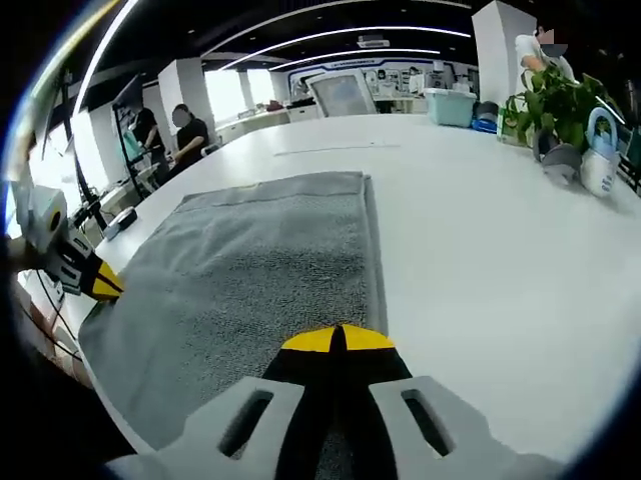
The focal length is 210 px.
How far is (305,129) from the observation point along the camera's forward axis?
71.6cm

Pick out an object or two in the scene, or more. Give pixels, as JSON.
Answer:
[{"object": "watering can", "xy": [601, 150]}, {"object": "potted plant", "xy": [556, 105]}]

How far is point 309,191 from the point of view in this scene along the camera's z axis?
26.2cm

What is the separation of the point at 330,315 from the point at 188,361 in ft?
0.350

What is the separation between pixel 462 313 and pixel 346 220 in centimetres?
13.2

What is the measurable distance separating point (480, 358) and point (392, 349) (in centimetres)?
6.8

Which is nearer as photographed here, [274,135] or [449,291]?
[449,291]

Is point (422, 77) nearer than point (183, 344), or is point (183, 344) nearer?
point (183, 344)

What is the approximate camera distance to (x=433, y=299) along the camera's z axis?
128 mm

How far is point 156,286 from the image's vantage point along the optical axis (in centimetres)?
15.8

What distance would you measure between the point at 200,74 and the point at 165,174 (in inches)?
119.67

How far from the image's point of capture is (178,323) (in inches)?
4.85

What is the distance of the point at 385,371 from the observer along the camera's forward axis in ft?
0.207

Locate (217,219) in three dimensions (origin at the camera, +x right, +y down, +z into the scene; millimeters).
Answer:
(-149, -16, 244)

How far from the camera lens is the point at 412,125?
1.959 ft

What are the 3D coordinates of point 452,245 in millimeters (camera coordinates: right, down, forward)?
(104, 12, 164)

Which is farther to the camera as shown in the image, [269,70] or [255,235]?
[269,70]

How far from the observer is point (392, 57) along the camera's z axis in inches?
171.73
